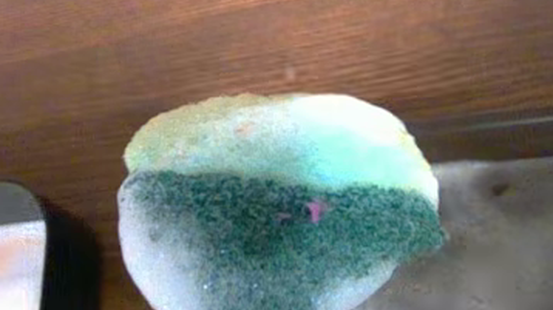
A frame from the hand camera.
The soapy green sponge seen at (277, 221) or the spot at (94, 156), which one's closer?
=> The soapy green sponge seen at (277, 221)
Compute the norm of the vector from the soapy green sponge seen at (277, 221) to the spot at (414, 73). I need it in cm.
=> ~13.6 centimetres
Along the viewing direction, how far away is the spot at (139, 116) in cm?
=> ~22.2 centimetres
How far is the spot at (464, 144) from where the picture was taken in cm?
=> ~17.5 centimetres
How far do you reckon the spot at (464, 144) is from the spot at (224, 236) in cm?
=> ~12.6 centimetres
